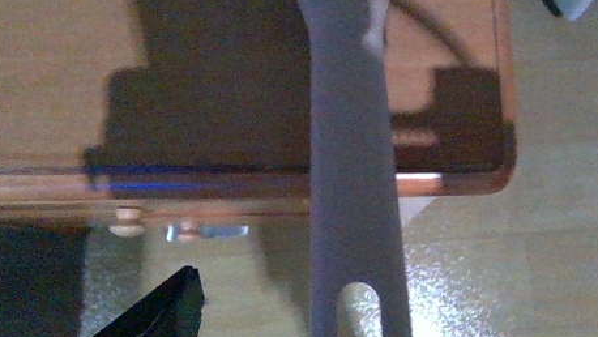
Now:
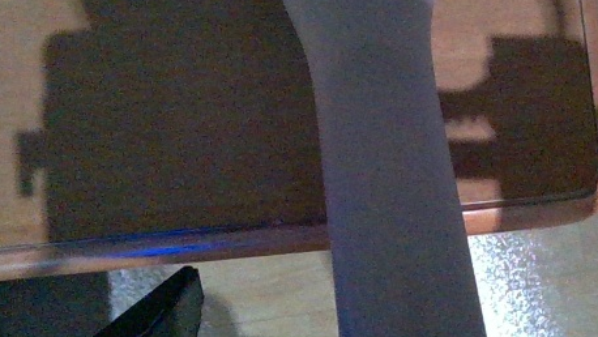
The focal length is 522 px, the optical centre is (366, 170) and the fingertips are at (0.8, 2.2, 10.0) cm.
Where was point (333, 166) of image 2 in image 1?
[318, 103]
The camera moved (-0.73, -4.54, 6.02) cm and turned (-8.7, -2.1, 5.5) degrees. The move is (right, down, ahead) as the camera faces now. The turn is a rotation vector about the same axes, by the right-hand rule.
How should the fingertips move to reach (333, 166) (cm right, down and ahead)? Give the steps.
In image 1: (318, 103)
Lens distortion: small
With the camera's turn undone = (318, 103) rotated by (8.7, 2.1, -5.5) degrees = (326, 25)
Shift in y = 25 − 166 = -141 px
Pixels from centre = 25 − 170 = -145 px
Depth = (focal length × move down − pixels from centre × move ahead) / shift = (522 × (-4.54) − (-145) × 6.02) / (-141) = (-2369.88 − (-872.9)) / (-141) = -1496.98 / (-141) = 10.6 cm
Right of the camera = (x − centre x) × depth / focal length = (333 − 366) × 10.6 / 522 = -0.7 cm
Down from the camera = (y − centre y) × depth / focal length = (166 − 170) × 10.6 / 522 = -0.1 cm
Offset = (right, down, depth) − fingertips = (-0.7, -0.1, 10.6) − (0.8, 2.2, 10.0) = (-1.5, -2.3, 0.6) cm
Would the fingertips close on that exact spot? no
